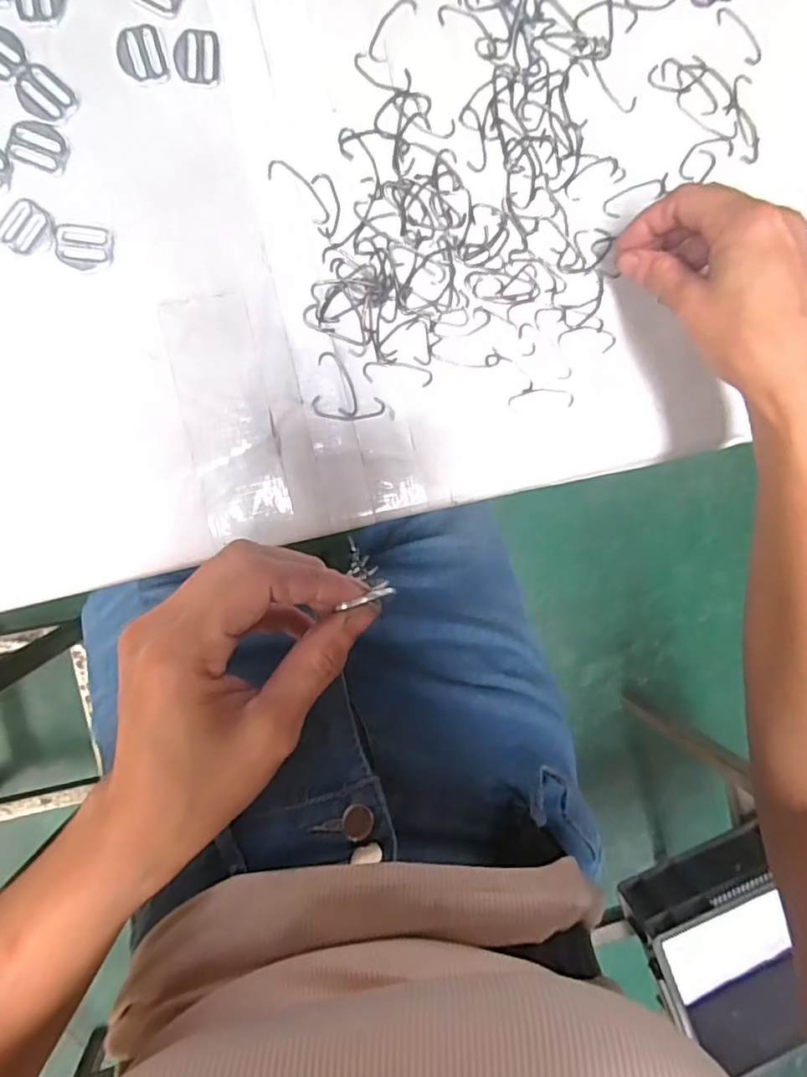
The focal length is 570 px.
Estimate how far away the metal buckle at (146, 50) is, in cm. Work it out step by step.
Edge pixels: (143, 24), (142, 82)
True size ≈ 3.0 cm
Size in pixels = √((143 - 142)² + (82 - 24)²) = 58 px
Distance from the camera = focal length × true size / size in pixels = 570 × 3.0 / 58 = 29.5 cm
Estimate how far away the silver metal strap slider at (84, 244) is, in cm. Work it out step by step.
Edge pixels: (54, 247), (114, 247)
True size ≈ 3.1 cm
Size in pixels = 114 - 54 = 60 px
Distance from the camera = focal length × true size / size in pixels = 570 × 3.1 / 60 = 29.4 cm
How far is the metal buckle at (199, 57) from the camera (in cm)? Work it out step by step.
Edge pixels: (196, 29), (196, 85)
True size ≈ 2.9 cm
Size in pixels = 85 - 29 = 56 px
Distance from the camera = focal length × true size / size in pixels = 570 × 2.9 / 56 = 29.5 cm
